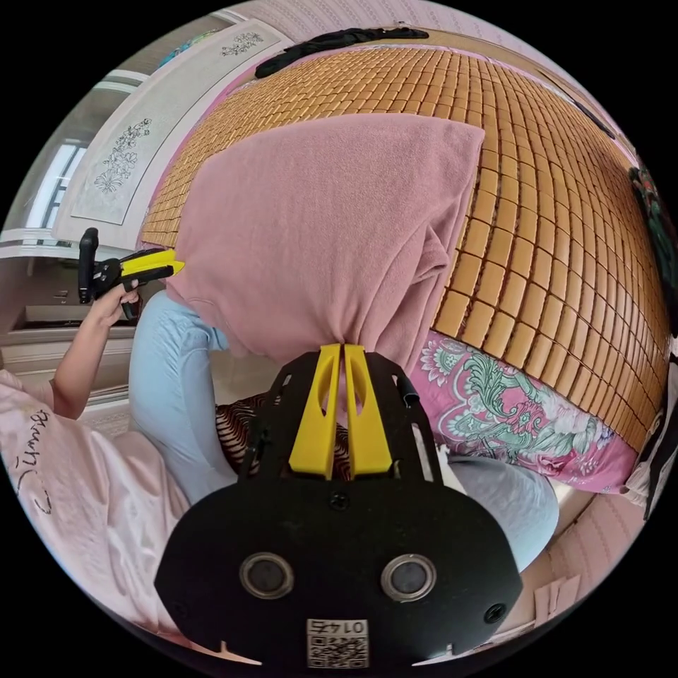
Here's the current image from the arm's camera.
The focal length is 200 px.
The camera is separated from the spot at pixel (357, 501) by 44mm.
Judging by eye, the spot at pixel (299, 452) is 60mm from the camera.
The estimated distance from the spot at pixel (508, 272) to the spot at pixel (453, 324) is 75mm.
Measured from the camera, the spot at pixel (508, 272) is 135mm away.
As for the spot at pixel (453, 324) and the spot at pixel (372, 457), the farther away is the spot at pixel (453, 324).
The spot at pixel (199, 376) is at a depth of 334mm.
The camera sees the spot at pixel (459, 396) at a depth of 163mm.
